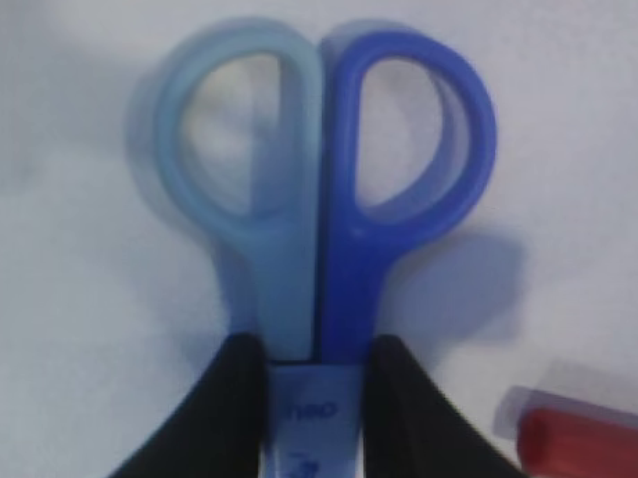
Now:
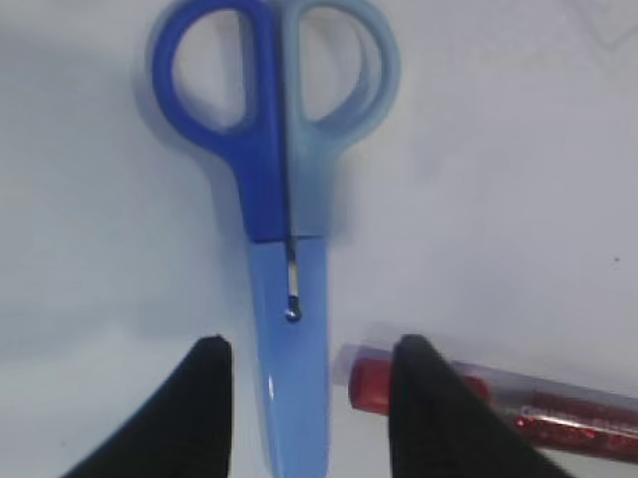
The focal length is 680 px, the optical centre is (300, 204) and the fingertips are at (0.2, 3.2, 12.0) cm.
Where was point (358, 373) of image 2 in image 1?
[536, 428]
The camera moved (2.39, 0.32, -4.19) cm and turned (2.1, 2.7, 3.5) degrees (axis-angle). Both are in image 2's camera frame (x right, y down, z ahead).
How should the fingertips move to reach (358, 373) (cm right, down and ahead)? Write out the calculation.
Match in image 1: (536, 428)
Lens distortion: small
Corrected for the turn = (536, 428) rotated by (-2.1, -2.7, -3.5) degrees = (517, 438)
Parallax in x = 517 - 358 = 159 px
Pixels from centre = 517 - 300 = 217 px
Depth = (focal length · move right - pixels from centre · move ahead) / parallax = (680 · 2.39 - 217 · (-4.19)) / 159 = (1625.2 - (-909.23)) / 159 = 2534.43 / 159 = 15.9 cm
Right of the camera = (x - centre x) · depth / focal length = (358 - 300) · 15.9 / 680 = 1.4 cm
Down from the camera = (y - centre y) · depth / focal length = (373 - 204) · 15.9 / 680 = 4.0 cm
Offset = (right, down, depth) - fingertips = (1.4, 4.0, 15.9) - (0.2, 3.2, 12.0) = (1.2, 0.8, 3.9) cm
If I closed now, would that point be between the fingertips? no
